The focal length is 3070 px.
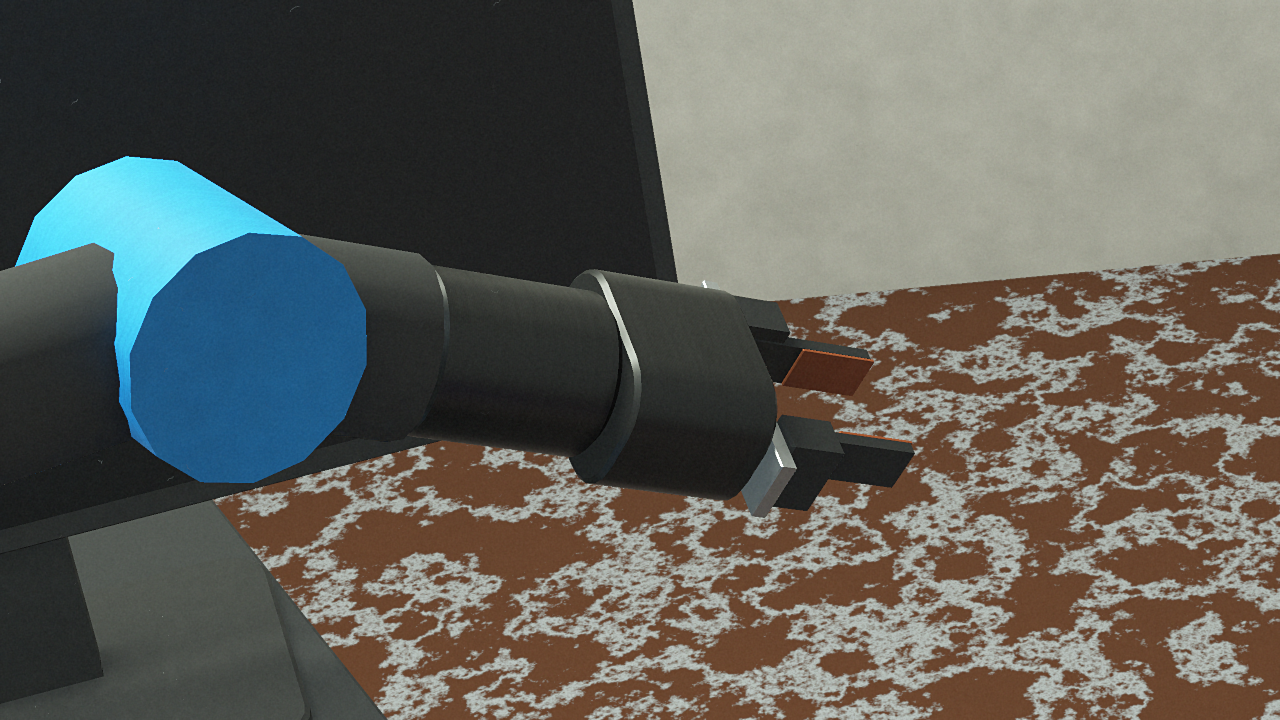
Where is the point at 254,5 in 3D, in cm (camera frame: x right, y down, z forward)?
(-15.5, -14.2, 123.5)

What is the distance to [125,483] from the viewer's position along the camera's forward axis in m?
1.309

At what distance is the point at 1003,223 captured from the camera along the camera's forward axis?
338.9 centimetres

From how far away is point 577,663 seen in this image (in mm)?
2858

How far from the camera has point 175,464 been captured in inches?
34.41

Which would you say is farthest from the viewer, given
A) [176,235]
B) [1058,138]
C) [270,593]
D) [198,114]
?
[1058,138]

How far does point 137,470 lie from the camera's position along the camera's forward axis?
51.47 inches

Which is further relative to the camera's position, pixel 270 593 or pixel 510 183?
pixel 270 593

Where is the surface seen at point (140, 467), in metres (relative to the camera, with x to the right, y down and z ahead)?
(-0.212, 0.046, 1.307)

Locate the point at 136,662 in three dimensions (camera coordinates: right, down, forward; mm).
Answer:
(-223, 134, 1362)

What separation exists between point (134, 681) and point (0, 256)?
211mm

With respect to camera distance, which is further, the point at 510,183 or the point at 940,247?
the point at 940,247

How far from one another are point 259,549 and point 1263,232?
45.07 inches

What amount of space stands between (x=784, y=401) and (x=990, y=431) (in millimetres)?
239

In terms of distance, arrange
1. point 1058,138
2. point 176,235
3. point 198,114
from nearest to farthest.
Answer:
1. point 176,235
2. point 198,114
3. point 1058,138

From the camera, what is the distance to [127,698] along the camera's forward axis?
1337 millimetres

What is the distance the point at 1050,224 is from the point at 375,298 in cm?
253.5

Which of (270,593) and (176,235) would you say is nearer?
(176,235)

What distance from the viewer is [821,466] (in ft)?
3.217

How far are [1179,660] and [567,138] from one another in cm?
155.2

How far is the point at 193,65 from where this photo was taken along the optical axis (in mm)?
1239

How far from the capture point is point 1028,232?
11.127 feet

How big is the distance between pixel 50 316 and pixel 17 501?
46.1 centimetres
